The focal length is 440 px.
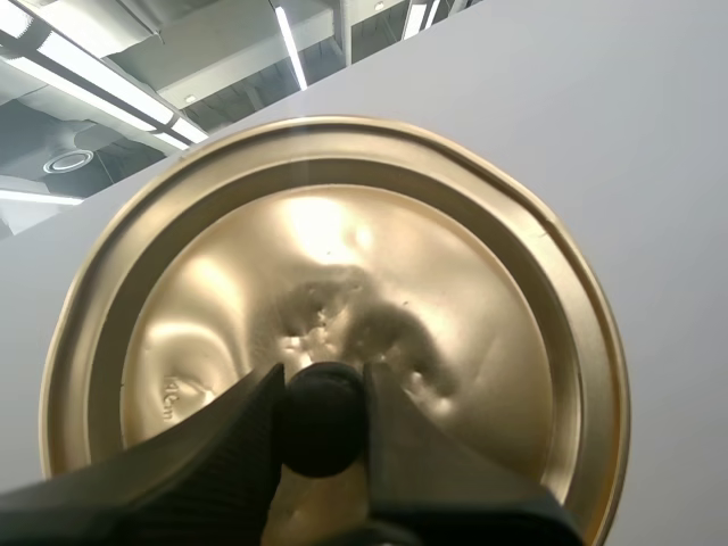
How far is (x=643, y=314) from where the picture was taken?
35.5 centimetres

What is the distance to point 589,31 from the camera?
419 mm

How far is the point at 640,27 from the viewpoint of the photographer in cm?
41.6

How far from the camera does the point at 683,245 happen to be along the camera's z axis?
36.4cm

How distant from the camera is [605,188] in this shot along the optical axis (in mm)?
380

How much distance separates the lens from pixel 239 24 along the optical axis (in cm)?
127.5

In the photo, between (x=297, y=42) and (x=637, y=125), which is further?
(x=297, y=42)

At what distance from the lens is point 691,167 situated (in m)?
0.378

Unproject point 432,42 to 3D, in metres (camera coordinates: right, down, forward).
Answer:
(0.059, -0.222, 0.426)

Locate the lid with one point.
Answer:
[342,251]

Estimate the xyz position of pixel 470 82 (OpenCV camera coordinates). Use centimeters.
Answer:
(9.2, -17.8, 41.3)

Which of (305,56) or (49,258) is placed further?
(305,56)

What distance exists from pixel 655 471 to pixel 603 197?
221mm

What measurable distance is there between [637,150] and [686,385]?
0.657 ft

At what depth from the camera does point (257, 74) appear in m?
1.558

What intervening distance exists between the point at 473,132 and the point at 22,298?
0.422 metres

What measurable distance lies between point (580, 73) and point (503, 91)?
0.074 m

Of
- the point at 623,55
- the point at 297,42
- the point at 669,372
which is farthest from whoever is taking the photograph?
the point at 297,42
